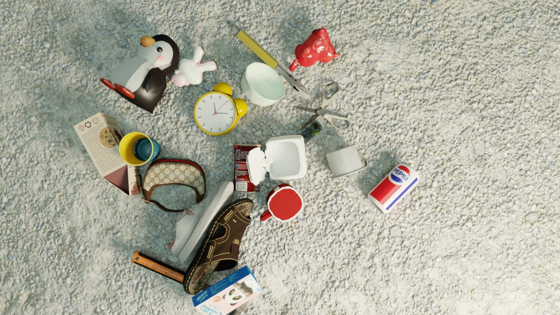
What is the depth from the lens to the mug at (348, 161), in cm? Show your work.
Opposite edges: (329, 168), (364, 156)
Actual span across the line of sight: about 9.4 cm
Apparent span = sqrt((364 - 329)^2 + (168 - 156)^2) = 37 px
Focal length: about 400 px
Depth = focal length * actual span / apparent span = 400 * 9.4 / 37 = 101.6 cm
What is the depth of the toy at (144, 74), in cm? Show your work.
Opposite edges: (164, 34), (124, 98)
Actual span across the line of sight: about 18.6 cm
Apparent span = sqrt((164 - 124)^2 + (98 - 34)^2) = 75 px
Depth = focal length * actual span / apparent span = 400 * 18.6 / 75 = 99.2 cm
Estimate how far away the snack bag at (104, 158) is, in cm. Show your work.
Opposite edges: (91, 116), (135, 194)
Actual span across the line of sight: about 22.2 cm
Apparent span = sqrt((135 - 91)^2 + (194 - 116)^2) = 90 px
Depth = focal length * actual span / apparent span = 400 * 22.2 / 90 = 98.7 cm
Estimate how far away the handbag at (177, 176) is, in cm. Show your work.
Opposite edges: (140, 185), (205, 185)
Actual span across the line of sight: about 16.5 cm
Apparent span = 205 - 140 = 65 px
Depth = focal length * actual span / apparent span = 400 * 16.5 / 65 = 101.5 cm
